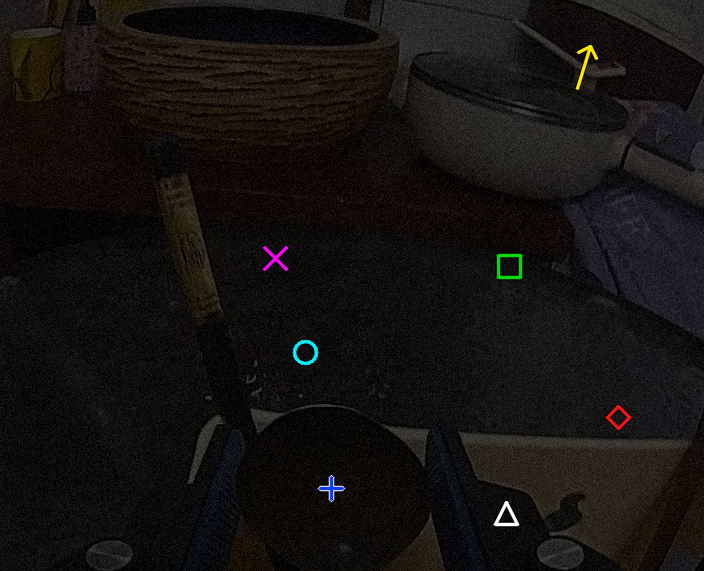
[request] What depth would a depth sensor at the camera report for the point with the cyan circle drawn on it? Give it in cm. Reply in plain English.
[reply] Depth: 42.5 cm.
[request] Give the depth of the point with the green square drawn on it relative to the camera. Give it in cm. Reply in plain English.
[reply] Its depth is about 58.1 cm.
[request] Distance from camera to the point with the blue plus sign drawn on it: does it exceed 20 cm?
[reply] nope
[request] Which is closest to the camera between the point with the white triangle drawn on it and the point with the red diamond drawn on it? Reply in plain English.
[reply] That would be the point with the white triangle drawn on it.
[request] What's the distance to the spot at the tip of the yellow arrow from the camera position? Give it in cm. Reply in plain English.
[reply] I'd say 79.8 cm.
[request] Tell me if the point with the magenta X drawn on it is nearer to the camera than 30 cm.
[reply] nope
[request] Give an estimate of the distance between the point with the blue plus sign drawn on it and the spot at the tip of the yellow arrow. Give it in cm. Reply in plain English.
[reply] Estimated: 85.6 cm.
